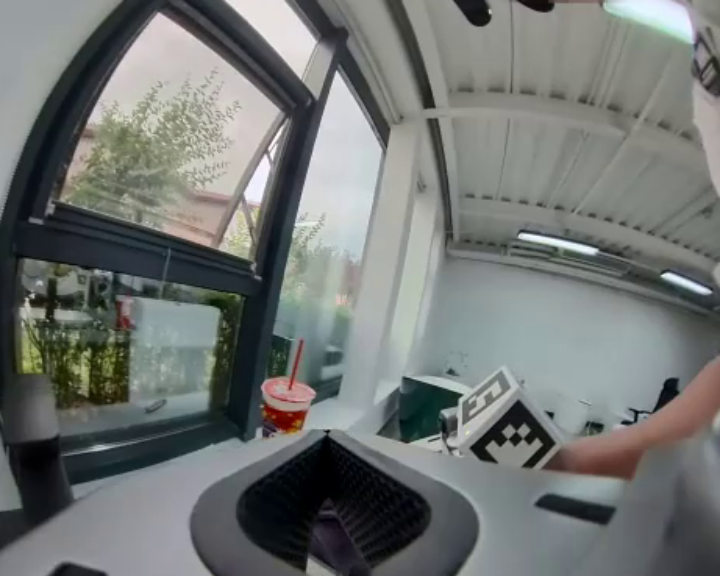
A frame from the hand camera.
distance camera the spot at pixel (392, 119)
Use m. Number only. 1.67
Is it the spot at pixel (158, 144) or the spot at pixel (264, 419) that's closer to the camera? spot at pixel (264, 419)
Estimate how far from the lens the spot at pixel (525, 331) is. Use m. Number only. 3.52
